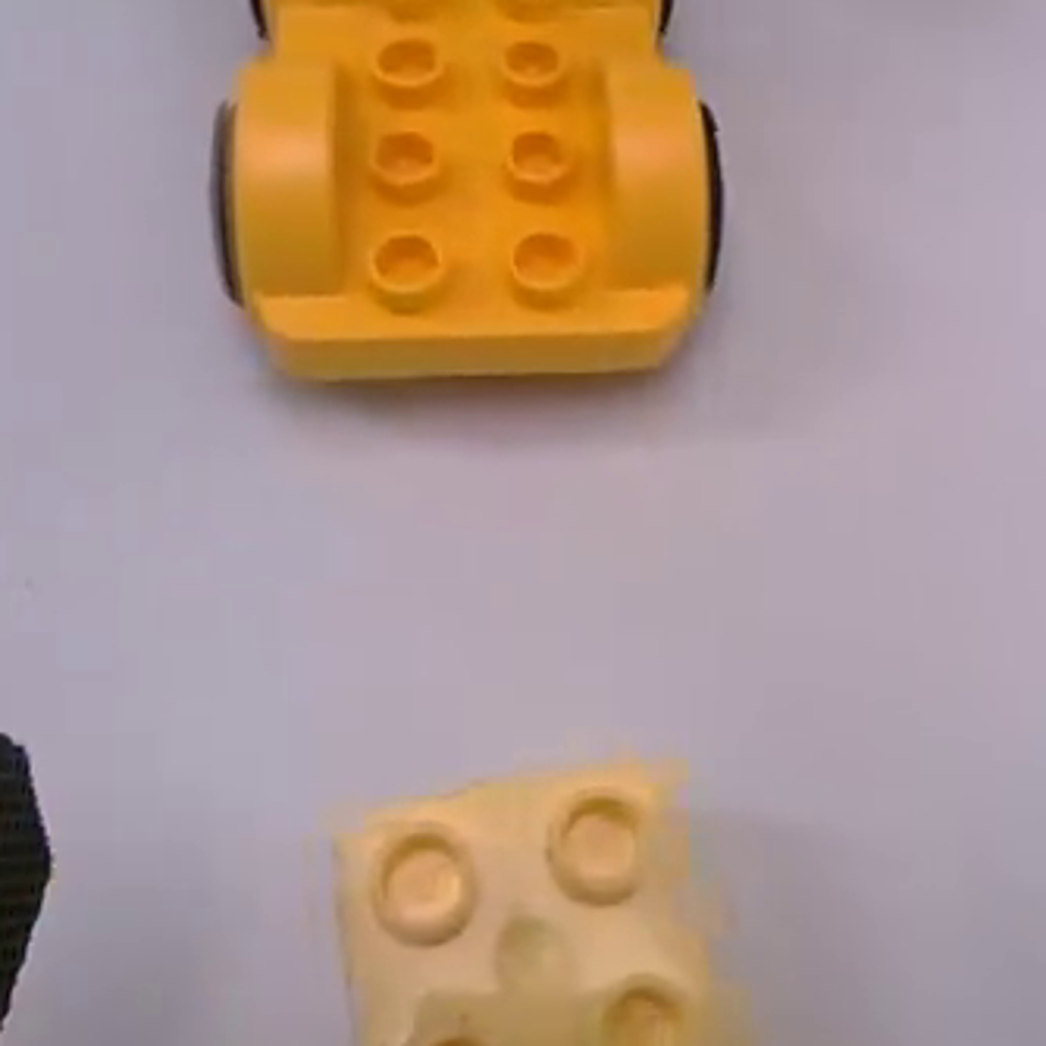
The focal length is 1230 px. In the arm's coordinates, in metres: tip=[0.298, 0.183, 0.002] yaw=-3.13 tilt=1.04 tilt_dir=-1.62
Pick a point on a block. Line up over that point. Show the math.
Block: pixel (540, 931)
Where the gripper would land: (602, 855)
Gap right in the image ≈ -0.005 m
Gap up in the image ≈ -0.006 m
Image right, in the arm's axes = (cos(yaw), sin(yaw)) = (cos(-3.13), sin(-3.13)) = (-1.000, -0.012)
Image up, in the arm's axes = (-sin(yaw), cos(yaw)) = (0.012, -1.000)
Move = gap right × image right + gap up × image up = -0.005 × (-1.000, -0.012) + (-0.006) × (0.012, -1.000) = (0.005, 0.006) m
Goal = tip + move = (0.298, 0.183) + (0.005, 0.006) = (0.303, 0.189) m
Length of the move = √(0.005² + 0.006²) = 0.008 m
Lined up before the move (within 0.02 m)? 0.008 < 0.02, so yes
